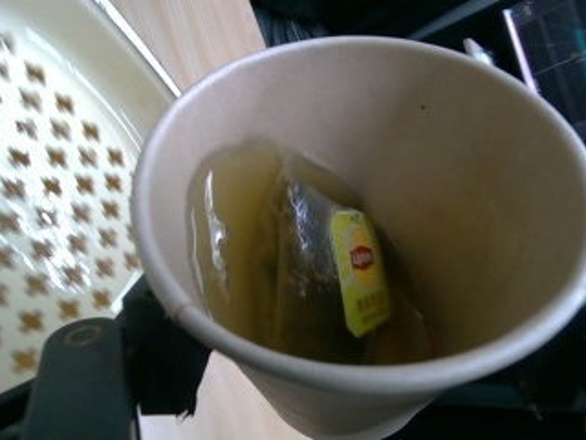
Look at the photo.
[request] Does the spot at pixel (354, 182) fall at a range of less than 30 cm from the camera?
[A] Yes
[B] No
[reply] A
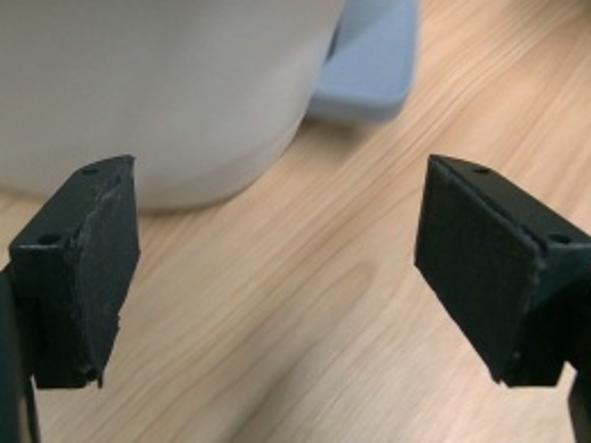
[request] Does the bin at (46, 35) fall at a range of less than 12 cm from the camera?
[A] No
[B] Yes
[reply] B
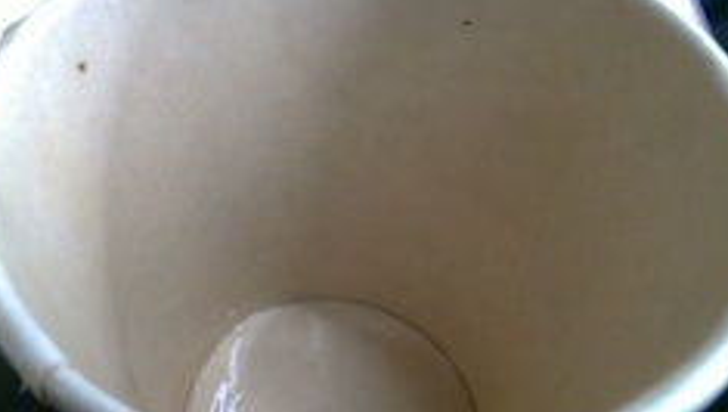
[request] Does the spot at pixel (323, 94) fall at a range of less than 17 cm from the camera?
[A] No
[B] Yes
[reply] B
